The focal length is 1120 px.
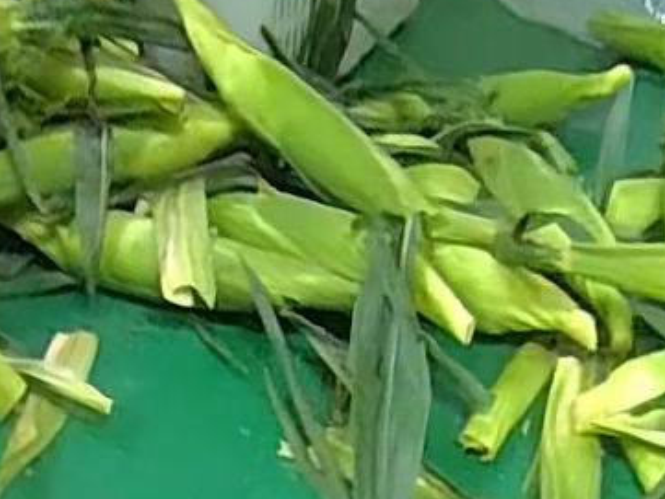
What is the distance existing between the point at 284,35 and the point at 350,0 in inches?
2.55

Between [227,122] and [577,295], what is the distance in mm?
289

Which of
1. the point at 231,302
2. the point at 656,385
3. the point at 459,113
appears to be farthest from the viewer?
the point at 459,113

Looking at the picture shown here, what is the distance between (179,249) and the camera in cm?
79.1

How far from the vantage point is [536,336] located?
0.79 meters

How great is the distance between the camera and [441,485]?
2.314ft

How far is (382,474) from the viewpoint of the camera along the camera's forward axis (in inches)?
27.27

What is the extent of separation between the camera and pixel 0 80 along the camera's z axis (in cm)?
79.9

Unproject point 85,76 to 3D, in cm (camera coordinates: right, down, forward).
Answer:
(-18.1, -12.7, 83.2)

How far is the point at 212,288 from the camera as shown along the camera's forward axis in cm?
78.6

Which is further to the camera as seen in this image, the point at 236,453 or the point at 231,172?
the point at 231,172

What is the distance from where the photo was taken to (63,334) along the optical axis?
0.80m

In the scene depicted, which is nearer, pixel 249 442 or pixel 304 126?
pixel 249 442

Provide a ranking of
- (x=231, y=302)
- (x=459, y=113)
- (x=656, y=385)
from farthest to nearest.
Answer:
1. (x=459, y=113)
2. (x=231, y=302)
3. (x=656, y=385)

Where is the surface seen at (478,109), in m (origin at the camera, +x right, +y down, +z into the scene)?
(0.120, -0.115, 0.922)

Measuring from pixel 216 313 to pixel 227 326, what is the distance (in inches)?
0.48

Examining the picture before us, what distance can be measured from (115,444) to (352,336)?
0.17 metres

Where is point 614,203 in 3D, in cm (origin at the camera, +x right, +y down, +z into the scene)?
(22.4, -3.7, 88.8)

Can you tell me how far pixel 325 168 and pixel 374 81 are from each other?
6.92 inches

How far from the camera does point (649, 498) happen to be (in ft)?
2.20

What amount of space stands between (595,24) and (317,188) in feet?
1.68

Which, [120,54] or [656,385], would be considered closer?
[656,385]

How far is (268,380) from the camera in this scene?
2.539ft
